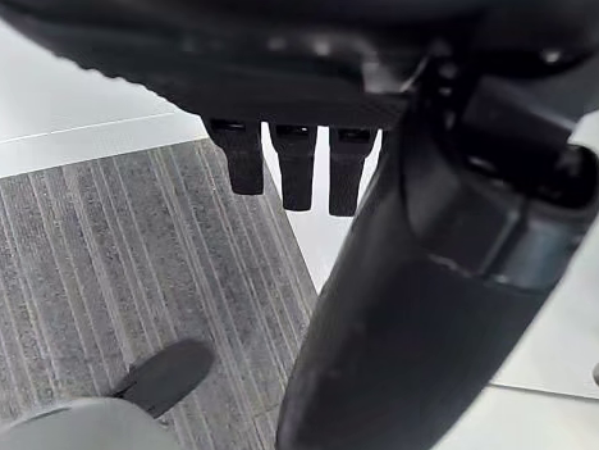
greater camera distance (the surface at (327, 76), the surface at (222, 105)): the surface at (222, 105)
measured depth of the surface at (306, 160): 134mm
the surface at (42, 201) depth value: 627mm
